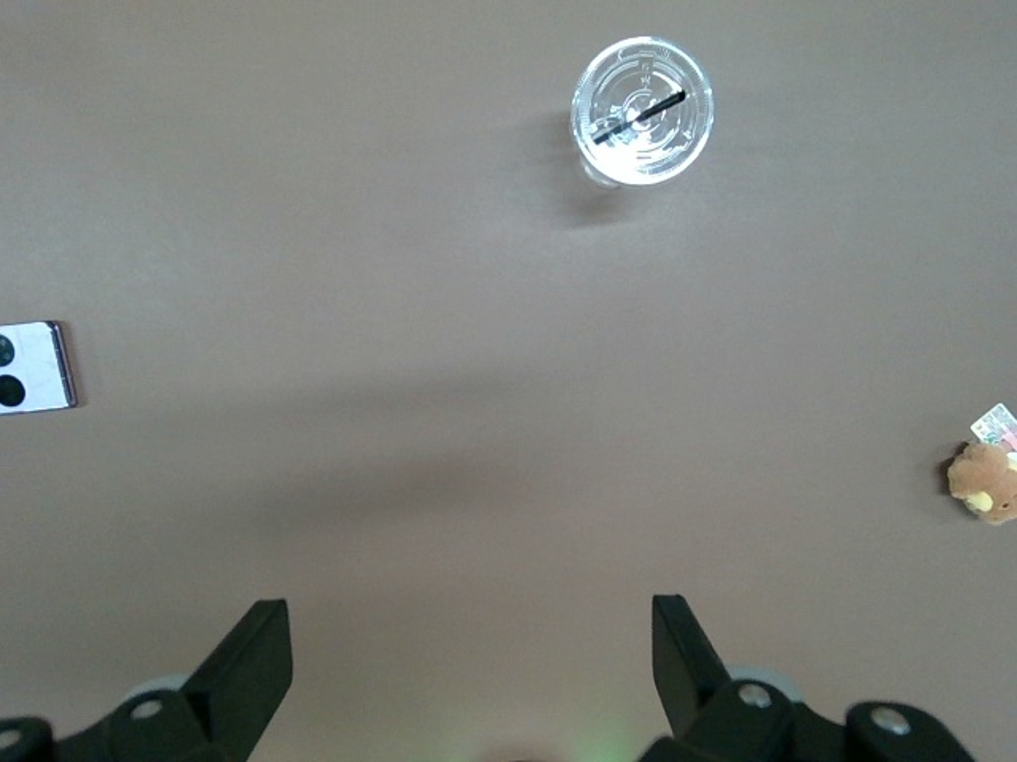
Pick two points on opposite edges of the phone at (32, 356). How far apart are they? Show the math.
Real span ≈ 8.5 cm
Edge pixels: (29, 323), (39, 409)
Apparent span = sqrt((39 - 29)^2 + (409 - 323)^2) = 87 px
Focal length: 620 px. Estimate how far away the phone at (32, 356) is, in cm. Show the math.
Distance = focal length * real span / apparent span = 620 * 8.5 / 87 = 60.6 cm
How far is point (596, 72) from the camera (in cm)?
41.6
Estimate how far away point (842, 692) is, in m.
0.647
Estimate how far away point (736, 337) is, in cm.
58.6
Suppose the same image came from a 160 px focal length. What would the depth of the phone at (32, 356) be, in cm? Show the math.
Distance = focal length * real span / apparent span = 160 * 8.5 / 87 = 15.6 cm
